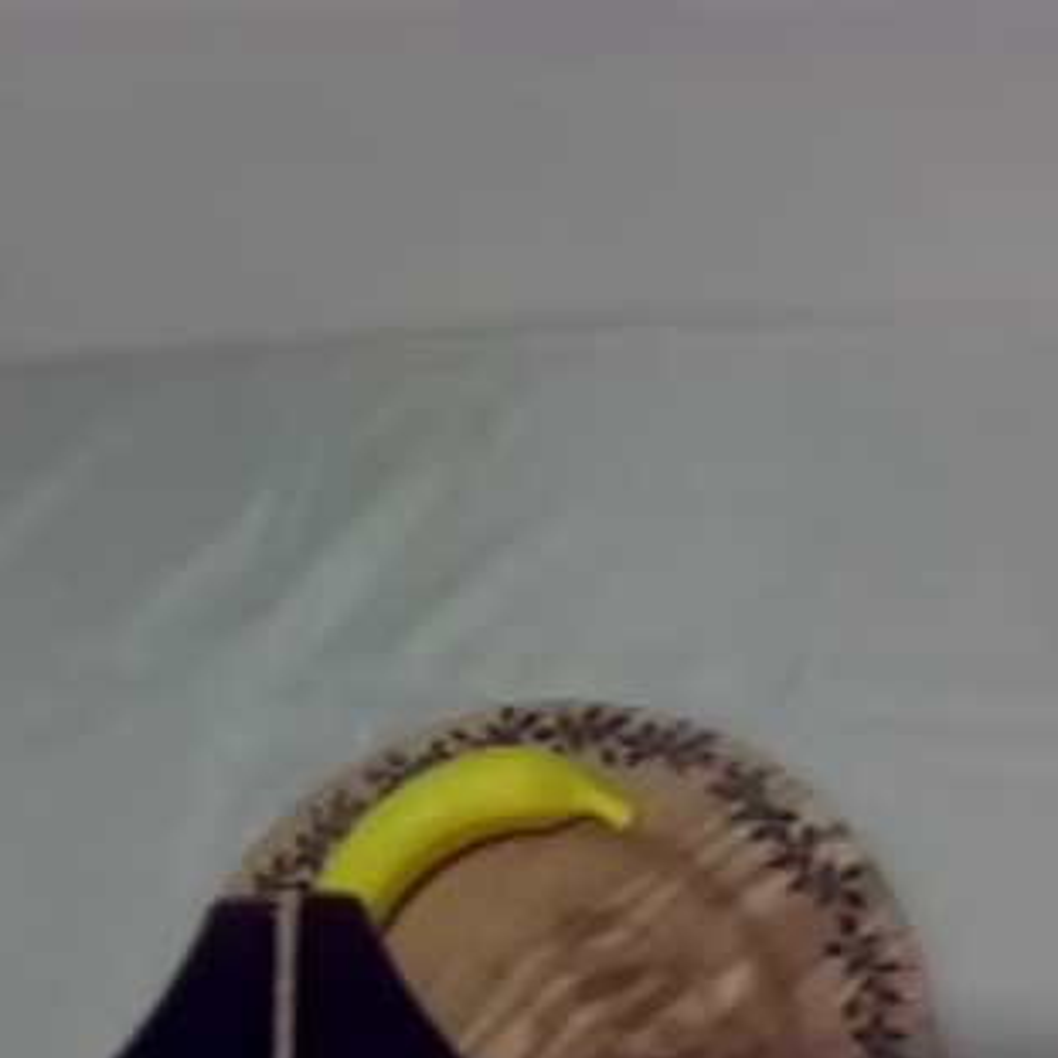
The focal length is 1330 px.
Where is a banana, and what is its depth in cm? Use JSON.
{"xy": [505, 787], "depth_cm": 50.1}
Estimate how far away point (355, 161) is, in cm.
60.1
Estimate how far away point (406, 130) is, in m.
0.573
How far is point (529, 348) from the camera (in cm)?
65.3
